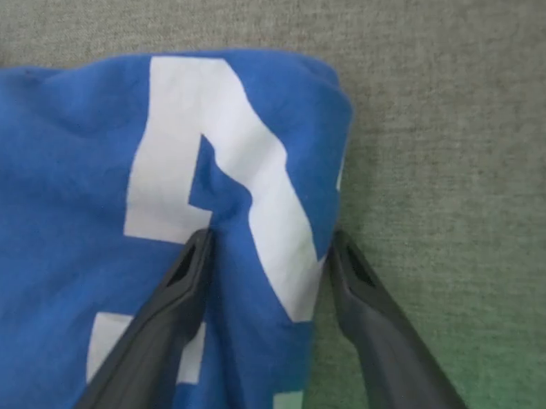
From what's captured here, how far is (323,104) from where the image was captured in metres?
0.09

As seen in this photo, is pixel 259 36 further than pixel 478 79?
Yes

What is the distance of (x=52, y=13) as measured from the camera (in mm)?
150

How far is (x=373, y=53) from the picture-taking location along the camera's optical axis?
101 mm

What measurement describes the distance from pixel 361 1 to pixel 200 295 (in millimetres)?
99

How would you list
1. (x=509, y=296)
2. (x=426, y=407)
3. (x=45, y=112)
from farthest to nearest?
(x=45, y=112) → (x=509, y=296) → (x=426, y=407)

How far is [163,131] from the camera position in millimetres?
101

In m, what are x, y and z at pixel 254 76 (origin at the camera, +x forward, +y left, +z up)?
(0.091, 0.005, 0.033)

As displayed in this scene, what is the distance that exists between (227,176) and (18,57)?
127mm

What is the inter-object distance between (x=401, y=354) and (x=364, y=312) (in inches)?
0.46

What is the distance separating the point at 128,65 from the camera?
102mm

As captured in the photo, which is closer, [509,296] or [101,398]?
[101,398]

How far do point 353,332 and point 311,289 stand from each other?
0.049 feet

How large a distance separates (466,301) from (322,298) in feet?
0.12

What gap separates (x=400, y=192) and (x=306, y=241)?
30 millimetres

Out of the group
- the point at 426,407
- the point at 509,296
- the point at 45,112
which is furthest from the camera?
the point at 45,112

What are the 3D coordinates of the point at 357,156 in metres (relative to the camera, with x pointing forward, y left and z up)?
(0.098, -0.024, 0.014)

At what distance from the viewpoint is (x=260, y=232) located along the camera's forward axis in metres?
0.09

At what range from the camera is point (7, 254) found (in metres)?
0.10

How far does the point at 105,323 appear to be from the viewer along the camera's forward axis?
0.314ft

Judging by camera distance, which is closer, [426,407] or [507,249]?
[426,407]

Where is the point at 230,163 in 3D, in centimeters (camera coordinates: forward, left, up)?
(9.4, 1.2, 1.1)

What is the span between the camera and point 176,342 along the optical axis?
7.4 cm
